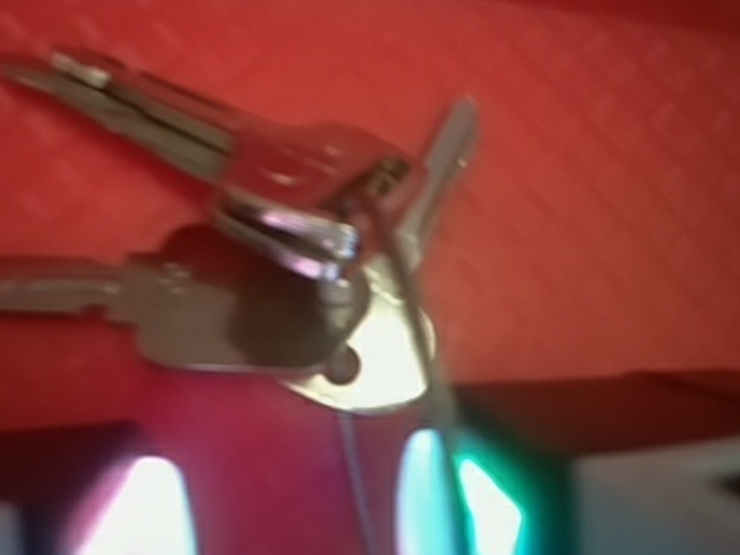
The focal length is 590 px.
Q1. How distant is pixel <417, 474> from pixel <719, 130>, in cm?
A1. 7.4 centimetres

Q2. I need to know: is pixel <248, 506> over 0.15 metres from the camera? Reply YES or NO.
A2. NO

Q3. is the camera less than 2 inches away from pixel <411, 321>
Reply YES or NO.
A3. NO

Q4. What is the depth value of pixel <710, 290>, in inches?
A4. 3.7 inches

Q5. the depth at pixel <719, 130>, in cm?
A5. 9.9 centimetres

